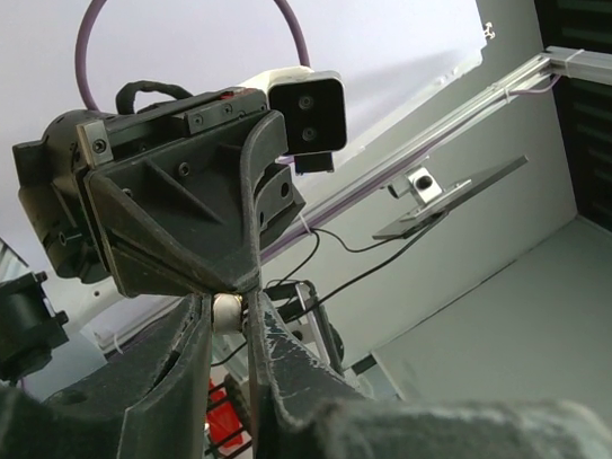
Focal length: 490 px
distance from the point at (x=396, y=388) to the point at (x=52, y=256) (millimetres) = 3037
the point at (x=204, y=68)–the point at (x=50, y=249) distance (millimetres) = 488
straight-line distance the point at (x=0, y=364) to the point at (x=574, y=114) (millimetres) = 3182
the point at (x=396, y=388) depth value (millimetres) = 3096
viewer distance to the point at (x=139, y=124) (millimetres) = 208
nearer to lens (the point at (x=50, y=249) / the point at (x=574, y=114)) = point at (x=50, y=249)
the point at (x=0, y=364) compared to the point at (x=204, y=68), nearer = point at (x=0, y=364)
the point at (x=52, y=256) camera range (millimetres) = 309
